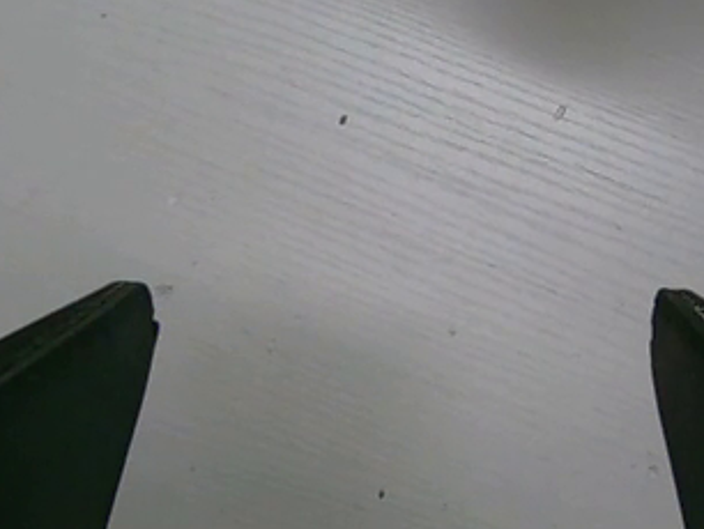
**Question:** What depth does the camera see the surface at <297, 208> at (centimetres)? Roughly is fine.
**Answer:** 30

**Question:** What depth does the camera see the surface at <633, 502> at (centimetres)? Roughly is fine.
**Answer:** 30

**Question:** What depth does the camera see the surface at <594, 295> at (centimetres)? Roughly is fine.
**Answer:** 30

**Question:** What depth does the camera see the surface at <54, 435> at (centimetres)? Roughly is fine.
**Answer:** 12

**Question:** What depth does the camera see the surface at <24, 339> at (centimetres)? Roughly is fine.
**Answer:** 12

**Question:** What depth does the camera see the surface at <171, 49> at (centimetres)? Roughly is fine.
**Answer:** 30

